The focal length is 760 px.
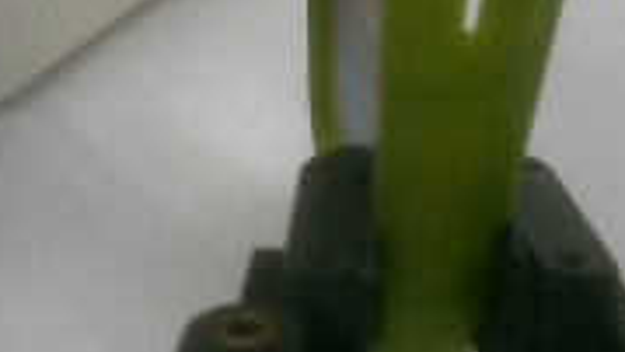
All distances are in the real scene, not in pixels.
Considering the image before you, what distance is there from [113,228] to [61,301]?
24 mm

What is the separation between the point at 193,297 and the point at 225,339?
0.132 metres

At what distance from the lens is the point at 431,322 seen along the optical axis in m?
0.090

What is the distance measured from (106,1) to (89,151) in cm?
5.5

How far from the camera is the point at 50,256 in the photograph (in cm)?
21.8

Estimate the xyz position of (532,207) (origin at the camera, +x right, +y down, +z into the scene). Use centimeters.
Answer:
(2.5, 0.4, 8.5)

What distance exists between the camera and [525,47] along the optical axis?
6.8cm

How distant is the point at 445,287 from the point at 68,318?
0.143 metres

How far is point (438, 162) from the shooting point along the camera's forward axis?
3.01 inches

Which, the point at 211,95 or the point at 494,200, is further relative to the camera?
the point at 211,95

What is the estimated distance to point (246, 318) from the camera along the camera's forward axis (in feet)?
0.233

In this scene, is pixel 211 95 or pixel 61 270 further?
pixel 211 95

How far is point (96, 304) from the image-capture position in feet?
0.669

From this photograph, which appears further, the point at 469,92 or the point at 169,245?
the point at 169,245

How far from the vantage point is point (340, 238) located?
0.265ft

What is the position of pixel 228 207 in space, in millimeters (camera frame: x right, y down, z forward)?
(-23, 9, 211)

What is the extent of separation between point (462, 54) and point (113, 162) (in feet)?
0.590

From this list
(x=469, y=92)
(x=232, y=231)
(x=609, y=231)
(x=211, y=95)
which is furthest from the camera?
(x=211, y=95)

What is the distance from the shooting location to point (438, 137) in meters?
0.074

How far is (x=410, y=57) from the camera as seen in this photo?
6.9 cm

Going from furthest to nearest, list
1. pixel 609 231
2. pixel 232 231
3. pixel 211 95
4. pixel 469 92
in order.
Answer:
pixel 211 95
pixel 232 231
pixel 609 231
pixel 469 92

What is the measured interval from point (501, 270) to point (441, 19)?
0.031 m

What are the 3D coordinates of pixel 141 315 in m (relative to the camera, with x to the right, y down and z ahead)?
(-0.044, 0.036, 0.198)
